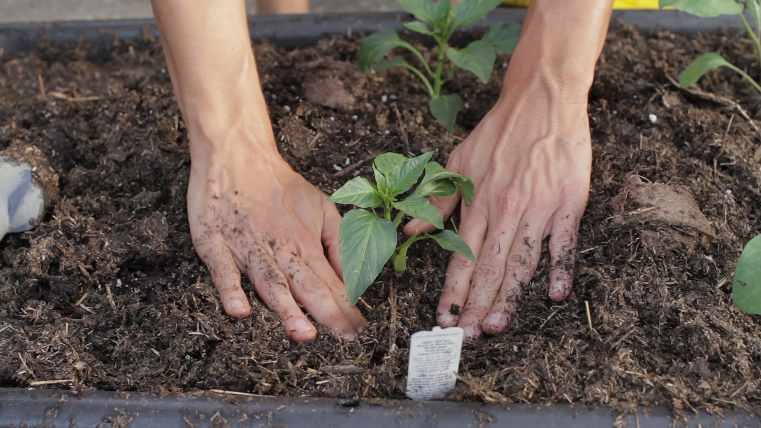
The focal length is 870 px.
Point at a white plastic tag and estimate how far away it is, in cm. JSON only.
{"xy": [434, 362], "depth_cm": 55.3}
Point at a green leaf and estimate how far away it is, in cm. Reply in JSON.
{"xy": [364, 249], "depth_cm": 57.1}
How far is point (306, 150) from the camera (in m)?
0.765
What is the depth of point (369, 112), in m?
0.810
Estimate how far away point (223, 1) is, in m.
0.684
